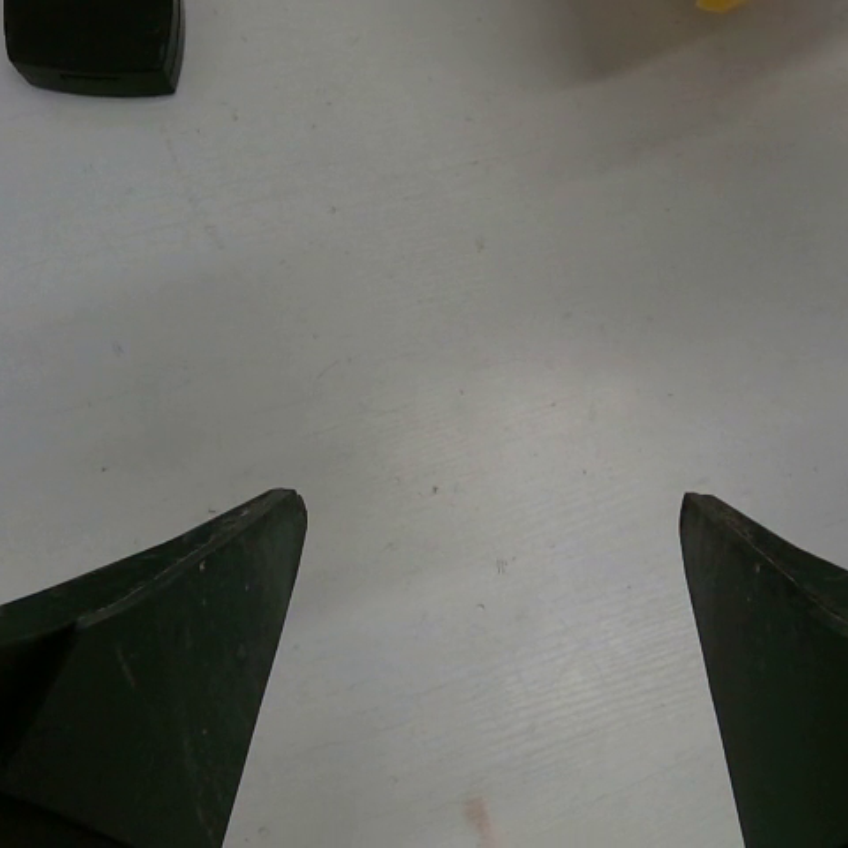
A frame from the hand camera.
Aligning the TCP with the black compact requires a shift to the left.
